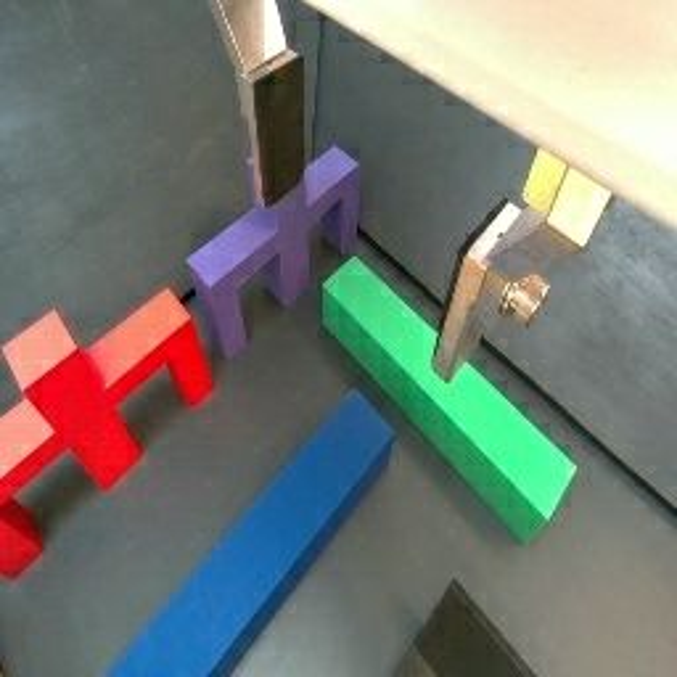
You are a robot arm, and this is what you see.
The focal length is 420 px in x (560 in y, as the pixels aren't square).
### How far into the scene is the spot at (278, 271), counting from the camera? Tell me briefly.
0.345 metres, roughly.

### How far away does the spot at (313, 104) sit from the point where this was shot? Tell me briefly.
I'd estimate 0.428 metres.

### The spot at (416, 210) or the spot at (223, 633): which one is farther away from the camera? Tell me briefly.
The spot at (416, 210), by depth.

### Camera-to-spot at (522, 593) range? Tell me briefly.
It's roughly 0.261 metres from the lens.

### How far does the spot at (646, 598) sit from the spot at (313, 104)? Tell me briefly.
I'd say 0.412 metres.

